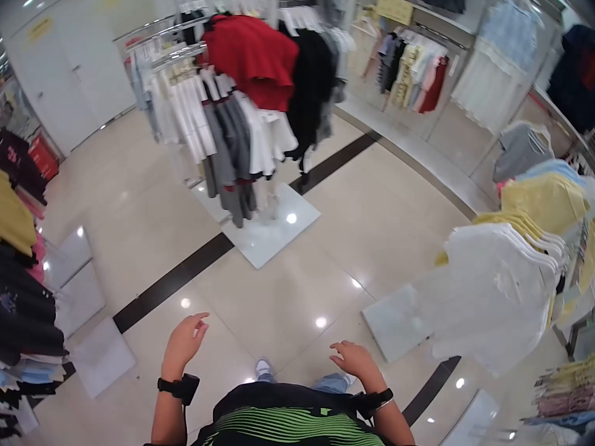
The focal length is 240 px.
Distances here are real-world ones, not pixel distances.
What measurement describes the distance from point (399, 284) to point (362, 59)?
1.85m

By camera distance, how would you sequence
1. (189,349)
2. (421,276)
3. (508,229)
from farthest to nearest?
(421,276) → (508,229) → (189,349)

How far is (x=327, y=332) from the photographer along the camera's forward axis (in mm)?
1336

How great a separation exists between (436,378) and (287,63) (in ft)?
6.24

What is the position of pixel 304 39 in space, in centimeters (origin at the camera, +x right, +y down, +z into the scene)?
(2.9, -57.5, 60.0)

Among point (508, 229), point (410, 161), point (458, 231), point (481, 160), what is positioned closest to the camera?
point (508, 229)

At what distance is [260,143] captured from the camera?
27.55 inches

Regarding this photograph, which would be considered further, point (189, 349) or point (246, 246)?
point (246, 246)

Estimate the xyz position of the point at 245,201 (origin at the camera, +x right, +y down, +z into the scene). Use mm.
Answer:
(-217, -88, 997)

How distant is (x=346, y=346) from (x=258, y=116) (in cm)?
66.3

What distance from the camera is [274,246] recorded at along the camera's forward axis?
157.0 cm

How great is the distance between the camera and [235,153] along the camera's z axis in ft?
2.28

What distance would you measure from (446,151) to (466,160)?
0.782ft

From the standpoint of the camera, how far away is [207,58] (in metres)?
0.54

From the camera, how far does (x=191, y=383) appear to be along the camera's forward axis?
366 mm

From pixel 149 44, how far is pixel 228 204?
2.935 ft

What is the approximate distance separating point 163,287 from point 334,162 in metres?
1.73

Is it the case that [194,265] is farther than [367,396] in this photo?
Yes

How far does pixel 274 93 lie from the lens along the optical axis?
0.63m

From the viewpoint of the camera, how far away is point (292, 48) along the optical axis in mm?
591

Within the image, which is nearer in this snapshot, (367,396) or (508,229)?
(367,396)

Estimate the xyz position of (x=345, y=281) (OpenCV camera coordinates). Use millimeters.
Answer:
(304, 372, 1499)

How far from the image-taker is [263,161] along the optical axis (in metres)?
0.75
